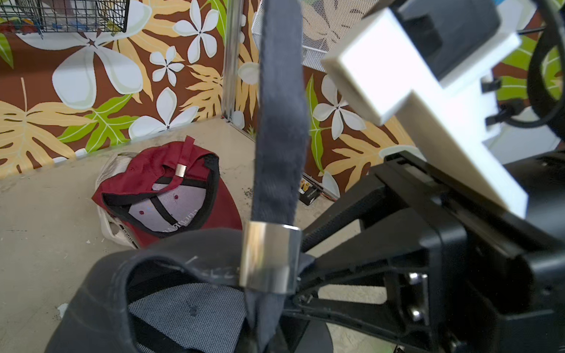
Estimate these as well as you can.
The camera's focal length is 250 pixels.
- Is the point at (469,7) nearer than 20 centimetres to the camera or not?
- Yes.
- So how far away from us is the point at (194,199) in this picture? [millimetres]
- 462 millimetres.
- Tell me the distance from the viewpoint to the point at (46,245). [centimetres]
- 37.8 centimetres.
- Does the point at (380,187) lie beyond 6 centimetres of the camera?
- Yes.
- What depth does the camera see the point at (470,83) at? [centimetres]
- 9.2 centimetres.
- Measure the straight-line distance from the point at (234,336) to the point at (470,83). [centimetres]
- 12.9 centimetres.
